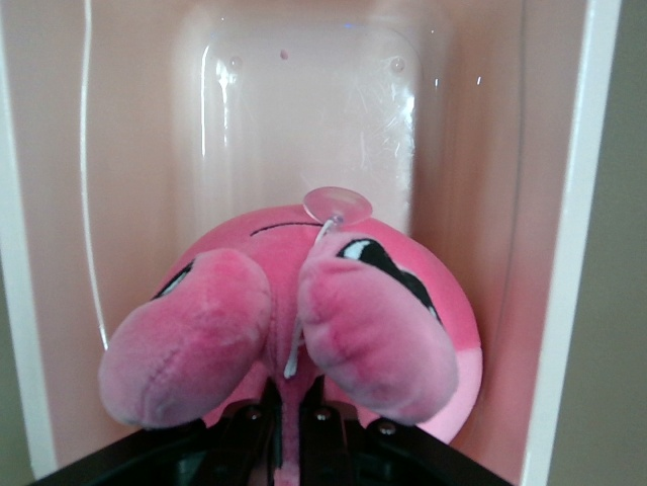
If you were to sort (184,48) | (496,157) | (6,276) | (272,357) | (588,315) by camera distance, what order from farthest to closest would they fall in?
(588,315) > (184,48) > (496,157) > (6,276) > (272,357)

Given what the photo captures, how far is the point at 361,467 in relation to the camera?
4.21 inches

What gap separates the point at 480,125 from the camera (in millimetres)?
230

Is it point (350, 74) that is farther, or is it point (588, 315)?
point (588, 315)

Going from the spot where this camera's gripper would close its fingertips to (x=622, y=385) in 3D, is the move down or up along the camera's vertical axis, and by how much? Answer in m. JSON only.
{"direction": "down", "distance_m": 0.051}

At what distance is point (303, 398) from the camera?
0.426 feet

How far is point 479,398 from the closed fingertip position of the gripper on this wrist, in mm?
108

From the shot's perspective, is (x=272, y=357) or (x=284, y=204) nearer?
(x=272, y=357)

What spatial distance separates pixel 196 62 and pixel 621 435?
17.20 inches

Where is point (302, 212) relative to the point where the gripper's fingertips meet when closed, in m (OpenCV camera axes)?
(0.001, -0.074, 0.003)

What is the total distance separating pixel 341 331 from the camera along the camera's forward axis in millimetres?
104

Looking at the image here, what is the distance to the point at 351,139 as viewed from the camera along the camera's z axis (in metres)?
0.28

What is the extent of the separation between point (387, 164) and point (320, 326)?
201 mm

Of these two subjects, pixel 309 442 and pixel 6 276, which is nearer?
pixel 309 442

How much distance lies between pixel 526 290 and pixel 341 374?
4.23 inches

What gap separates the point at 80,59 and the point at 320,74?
5.87 inches

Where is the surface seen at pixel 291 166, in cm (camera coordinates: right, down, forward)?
(-2.5, -5.7, 28.8)

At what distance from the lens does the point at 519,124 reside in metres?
0.18

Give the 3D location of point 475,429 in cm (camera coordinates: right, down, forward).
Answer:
(8.2, 10.2, 21.4)

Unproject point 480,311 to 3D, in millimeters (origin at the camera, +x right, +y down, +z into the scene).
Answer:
(86, 37, 216)

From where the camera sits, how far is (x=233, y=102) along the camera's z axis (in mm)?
282

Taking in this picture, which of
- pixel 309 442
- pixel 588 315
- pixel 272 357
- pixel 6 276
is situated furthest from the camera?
pixel 588 315

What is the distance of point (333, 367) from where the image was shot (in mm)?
105

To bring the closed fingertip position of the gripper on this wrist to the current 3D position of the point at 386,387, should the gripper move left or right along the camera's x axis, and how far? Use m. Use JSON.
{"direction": "right", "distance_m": 0.026}

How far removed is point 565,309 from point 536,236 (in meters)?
0.03

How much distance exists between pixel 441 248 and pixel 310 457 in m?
0.22

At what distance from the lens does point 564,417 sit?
1.027 ft
